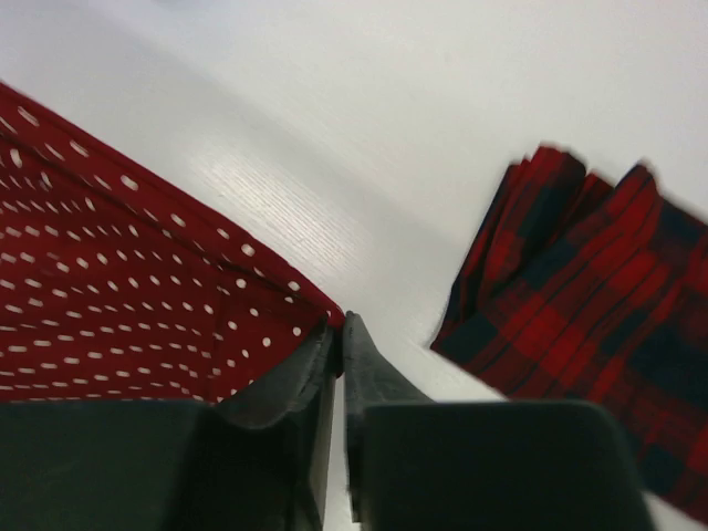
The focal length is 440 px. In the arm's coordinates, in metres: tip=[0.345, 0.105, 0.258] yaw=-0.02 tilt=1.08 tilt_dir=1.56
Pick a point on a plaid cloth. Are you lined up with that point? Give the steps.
Plaid cloth: at (579, 298)
Where the gripper would land if it went straight down: (357, 345)
Offset right in the picture ≈ 0.174 m
Offset up in the picture ≈ 0.031 m
Picture right, in the arm's axes = (cos(yaw), sin(yaw)) = (cos(-0.02), sin(-0.02)) = (1.000, -0.020)
Picture up, in the arm's axes = (-sin(yaw), cos(yaw)) = (0.020, 1.000)
Move = offset right * picture right + offset up * picture up = 0.174 * (1.000, -0.020) + 0.031 * (0.020, 1.000) = (0.175, 0.028) m
New position = tip + move = (0.345, 0.105) + (0.175, 0.028) = (0.520, 0.133) m
Length of the move = sqrt(0.175^2 + 0.028^2) = 0.177 m
Lined up (within 0.02 m)? 0.177 >= 0.02, so no
